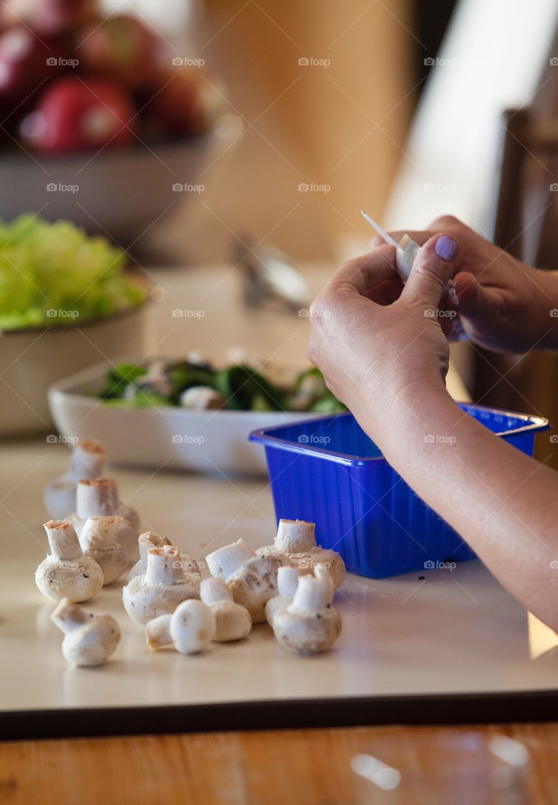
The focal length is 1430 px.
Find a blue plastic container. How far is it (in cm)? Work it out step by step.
Position in the image: (368, 491)
Endpoints: (271, 483), (530, 455)
Span in the image = √((530 - 271)² + (483 - 455)²) = 261 px
Physical span ≈ 15.2 cm
Distance = focal length × physical span / span in the image = 1430 × 15.2 / 261 = 83.3 cm
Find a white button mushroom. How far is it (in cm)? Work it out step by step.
Position in the image: (304, 549)
Endpoints: (277, 533), (344, 572)
Span in the image = √((344 - 277)² + (572 - 533)²) = 78 px
Physical span ≈ 4.3 cm
Distance = focal length × physical span / span in the image = 1430 × 4.3 / 78 = 78.8 cm
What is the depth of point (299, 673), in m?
0.716
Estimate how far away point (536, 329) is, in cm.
94.1
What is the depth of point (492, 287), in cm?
92.2
